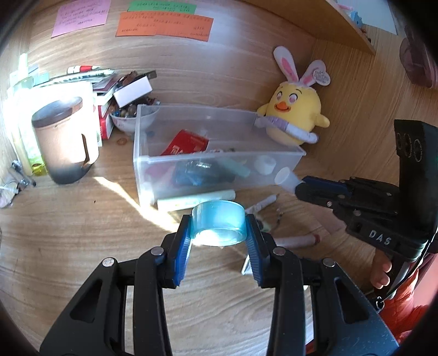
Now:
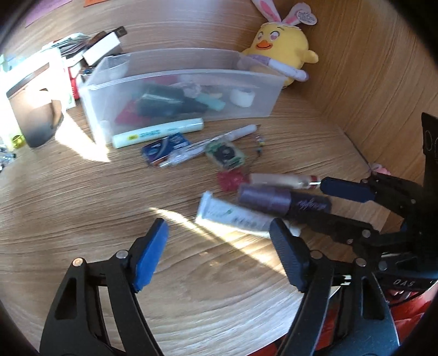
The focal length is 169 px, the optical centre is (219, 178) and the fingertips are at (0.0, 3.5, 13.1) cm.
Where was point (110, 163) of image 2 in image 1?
[156, 226]
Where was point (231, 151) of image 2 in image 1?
[260, 224]
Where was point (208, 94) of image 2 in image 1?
[236, 161]
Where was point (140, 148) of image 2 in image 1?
[183, 214]
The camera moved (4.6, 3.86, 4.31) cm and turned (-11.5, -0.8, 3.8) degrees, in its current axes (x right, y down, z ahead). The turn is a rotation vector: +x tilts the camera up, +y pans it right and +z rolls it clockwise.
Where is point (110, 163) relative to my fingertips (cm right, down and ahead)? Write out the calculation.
Same point in image 1: (156, 226)
Lens distortion: too large to triangulate
Depth ≈ 15.1 cm
Right of the camera ≈ -11.5 cm
Down from the camera ≈ -1.6 cm
Offset = (right, down, depth) − fingertips = (-11.5, -1.6, 15.1) − (0.0, 3.5, 13.1) = (-11.5, -5.1, 2.0) cm
Between the fingers? no
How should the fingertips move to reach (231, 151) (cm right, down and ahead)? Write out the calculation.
Same point in image 1: (260, 224)
Lens distortion: small
Without the rotation = (260, 224) rotated by (11.5, 0.8, -3.8) degrees = (263, 186)
Disparity in y = 186 − 151 = 35 px
Pixels from centre = 186 − 178 = 8 px
Depth = (focal length × move down − pixels from centre × move ahead) ÷ disparity = (169 × 3.86 − 8 × 4.31) ÷ 35 = (652.34 − 34.48) ÷ 35 = 617.86 ÷ 35 = 17.7 cm
Right of the camera = (x − centre x) × depth ÷ focal length = (231 − 219) × 17.7 ÷ 169 = 1.3 cm
Down from the camera = (y − centre y) × depth ÷ focal length = (151 − 178) × 17.7 ÷ 169 = -2.8 cm
Offset = (right, down, depth) − fingertips = (1.3, -2.8, 17.7) − (0.0, 3.5, 13.1) = (1.3, -6.3, 4.6) cm
Between the fingers? no
